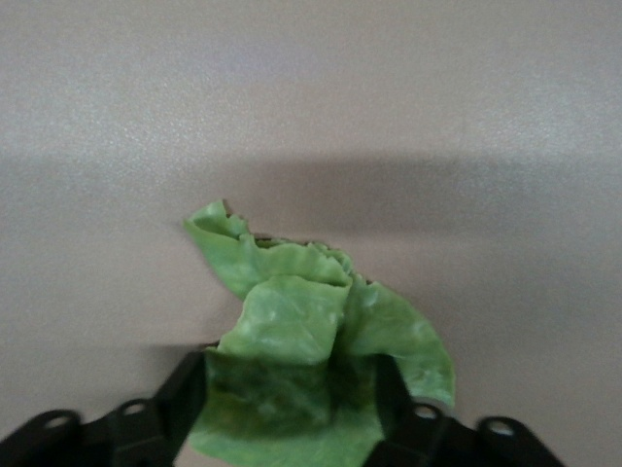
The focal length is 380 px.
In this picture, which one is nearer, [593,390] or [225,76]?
[225,76]

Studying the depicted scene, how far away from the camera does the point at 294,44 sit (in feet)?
0.430

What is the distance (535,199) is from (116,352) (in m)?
0.176

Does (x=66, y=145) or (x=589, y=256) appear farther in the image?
(x=589, y=256)

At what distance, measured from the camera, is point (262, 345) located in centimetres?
13.4

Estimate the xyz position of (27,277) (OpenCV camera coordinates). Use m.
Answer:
(-0.108, 0.015, 0.140)

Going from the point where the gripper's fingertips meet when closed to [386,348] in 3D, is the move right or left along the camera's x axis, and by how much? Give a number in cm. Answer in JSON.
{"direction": "right", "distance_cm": 3.8}

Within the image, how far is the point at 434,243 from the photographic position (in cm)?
14.8

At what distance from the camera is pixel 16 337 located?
5.69 inches

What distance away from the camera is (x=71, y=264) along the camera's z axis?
14.1cm

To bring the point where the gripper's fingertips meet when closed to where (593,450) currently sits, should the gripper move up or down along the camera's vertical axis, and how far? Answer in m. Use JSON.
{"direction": "down", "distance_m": 0.035}

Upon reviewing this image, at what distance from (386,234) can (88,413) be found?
0.462 feet

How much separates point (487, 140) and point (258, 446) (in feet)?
0.469

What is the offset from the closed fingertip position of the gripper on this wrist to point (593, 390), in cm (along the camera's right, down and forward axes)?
(13.4, 0.5, 0.1)

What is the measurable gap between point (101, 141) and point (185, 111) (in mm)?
32

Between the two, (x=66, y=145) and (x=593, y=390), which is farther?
(x=593, y=390)

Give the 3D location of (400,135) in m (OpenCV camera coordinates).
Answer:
(0.032, -0.038, 0.139)

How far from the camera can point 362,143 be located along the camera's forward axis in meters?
0.139

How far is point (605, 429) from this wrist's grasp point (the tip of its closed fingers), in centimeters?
14.4

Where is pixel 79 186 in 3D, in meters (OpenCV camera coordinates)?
(-0.085, -0.019, 0.136)

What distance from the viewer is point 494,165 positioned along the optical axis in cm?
14.4

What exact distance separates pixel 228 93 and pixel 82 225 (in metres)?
0.072

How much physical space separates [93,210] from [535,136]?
168mm

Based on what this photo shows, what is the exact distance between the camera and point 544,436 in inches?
6.63

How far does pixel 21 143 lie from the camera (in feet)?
0.431
